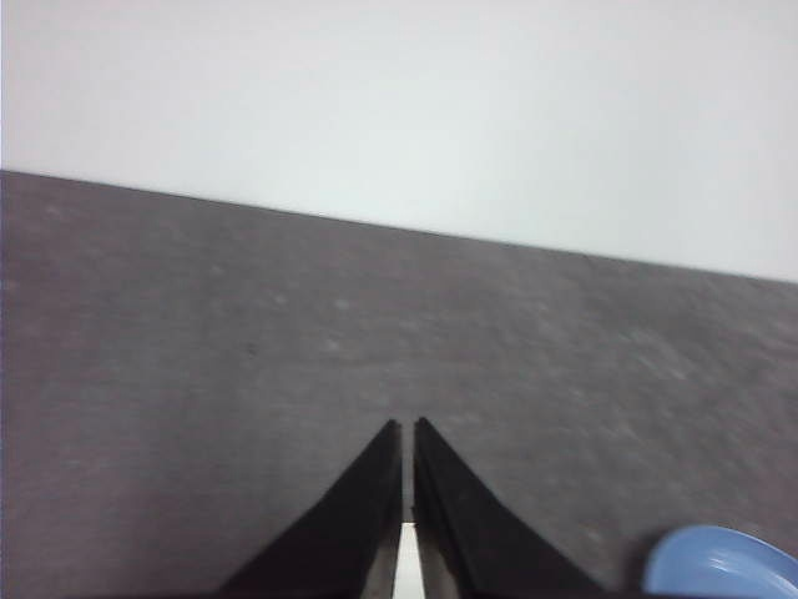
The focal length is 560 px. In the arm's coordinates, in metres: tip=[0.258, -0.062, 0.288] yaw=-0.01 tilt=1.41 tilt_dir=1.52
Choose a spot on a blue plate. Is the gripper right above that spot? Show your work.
Blue plate: at (700, 560)
Where the gripper would land: below the picture
Offset right in the picture ~ 0.303 m
Offset up in the picture ~ 0.196 m
Picture right, in the arm's axes = (cos(yaw), sin(yaw)) = (cos(-0.01), sin(-0.01)) = (1.000, -0.010)
Picture up, in the arm's axes = (-sin(yaw), cos(yaw)) = (0.010, 1.000)
Move = offset right * picture right + offset up * picture up = 0.303 * (1.000, -0.010) + 0.196 * (0.010, 1.000) = (0.305, 0.193) m
Target = tip + move = (0.258, -0.062) + (0.305, 0.193) = (0.563, 0.131) m
Distance to move = sqrt(0.305**2 + 0.193**2) = 0.361 m
Lined up (within 0.02 m)? 0.361 >= 0.02, so no
